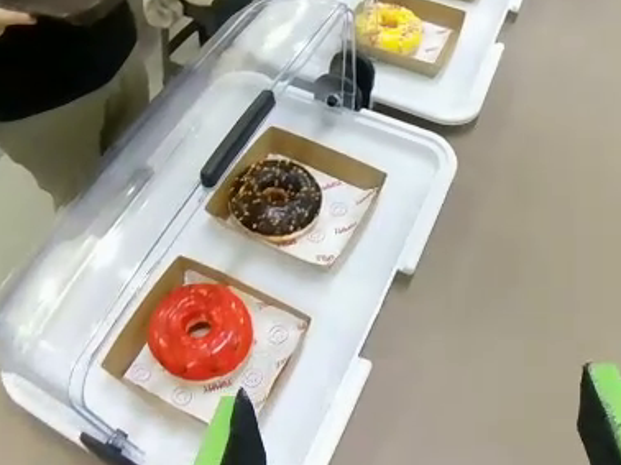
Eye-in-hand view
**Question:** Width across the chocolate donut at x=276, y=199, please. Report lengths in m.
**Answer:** Something like 0.087 metres.

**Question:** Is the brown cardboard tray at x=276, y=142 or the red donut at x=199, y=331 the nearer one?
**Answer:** The nearer one is the red donut.

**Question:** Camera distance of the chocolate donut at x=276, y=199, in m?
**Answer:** Its depth is about 0.587 metres.

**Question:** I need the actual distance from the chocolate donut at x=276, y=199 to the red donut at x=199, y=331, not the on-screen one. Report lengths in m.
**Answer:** Looks like 0.152 metres.

